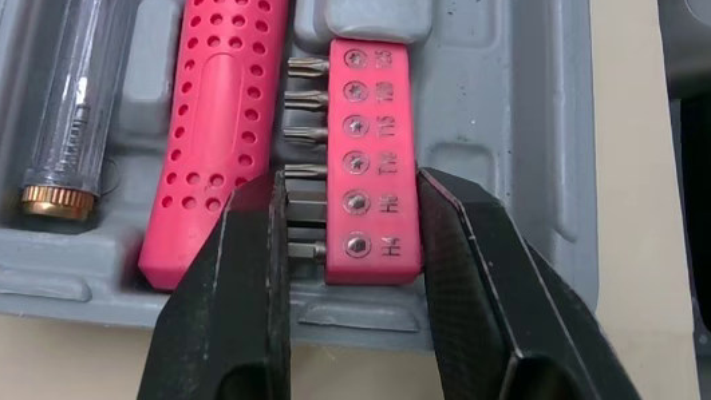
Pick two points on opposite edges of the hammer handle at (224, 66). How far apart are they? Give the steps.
Real size ≈ 2.1 cm
Edge pixels: (177, 58), (279, 76)
Apparent size = √((279 - 177)² + (76 - 58)²) = 104 px
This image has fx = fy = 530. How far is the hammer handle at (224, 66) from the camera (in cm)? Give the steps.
Depth = focal length × real size / apparent size = 530 × 2.1 / 104 = 10.7 cm
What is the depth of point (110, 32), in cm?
11.4
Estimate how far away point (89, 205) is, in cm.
10.4
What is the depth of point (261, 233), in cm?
7.4
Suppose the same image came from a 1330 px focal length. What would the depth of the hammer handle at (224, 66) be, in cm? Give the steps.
Depth = focal length × real size / apparent size = 1330 × 2.1 / 104 = 26.9 cm
